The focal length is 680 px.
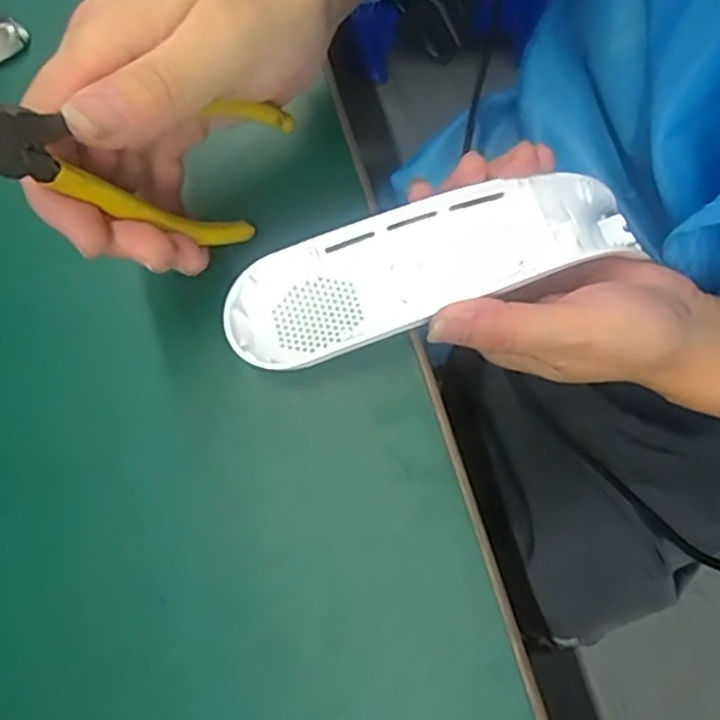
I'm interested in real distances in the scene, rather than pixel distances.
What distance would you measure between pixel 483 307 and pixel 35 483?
198 millimetres

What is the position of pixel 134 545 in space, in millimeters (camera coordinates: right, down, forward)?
(-88, 72, 287)

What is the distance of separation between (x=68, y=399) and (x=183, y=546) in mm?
83

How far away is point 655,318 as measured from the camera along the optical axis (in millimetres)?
256

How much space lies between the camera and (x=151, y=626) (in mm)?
277

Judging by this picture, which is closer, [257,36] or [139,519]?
[257,36]

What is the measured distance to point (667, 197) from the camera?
0.31 meters

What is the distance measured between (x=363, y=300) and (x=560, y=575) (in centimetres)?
25.6

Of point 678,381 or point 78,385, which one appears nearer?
point 678,381

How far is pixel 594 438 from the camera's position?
44.0 centimetres

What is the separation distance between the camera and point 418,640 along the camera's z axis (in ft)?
0.88

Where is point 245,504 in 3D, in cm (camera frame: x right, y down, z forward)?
(-4.5, 5.6, 28.4)

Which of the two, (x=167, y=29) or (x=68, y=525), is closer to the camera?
(x=167, y=29)

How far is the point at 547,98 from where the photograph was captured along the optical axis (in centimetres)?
43.5

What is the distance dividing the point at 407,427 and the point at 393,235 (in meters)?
0.08

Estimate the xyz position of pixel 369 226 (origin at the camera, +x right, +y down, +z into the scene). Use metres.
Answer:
(0.005, -0.058, 0.287)

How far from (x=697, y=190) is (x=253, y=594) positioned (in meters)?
0.26

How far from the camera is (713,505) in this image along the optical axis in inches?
17.13

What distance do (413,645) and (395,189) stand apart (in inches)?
14.36

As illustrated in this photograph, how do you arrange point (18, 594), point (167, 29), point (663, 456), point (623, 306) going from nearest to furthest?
point (167, 29) < point (623, 306) < point (18, 594) < point (663, 456)

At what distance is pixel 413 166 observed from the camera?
0.53m

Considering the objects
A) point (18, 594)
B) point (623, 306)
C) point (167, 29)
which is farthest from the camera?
point (18, 594)

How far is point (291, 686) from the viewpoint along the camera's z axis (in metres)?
0.27
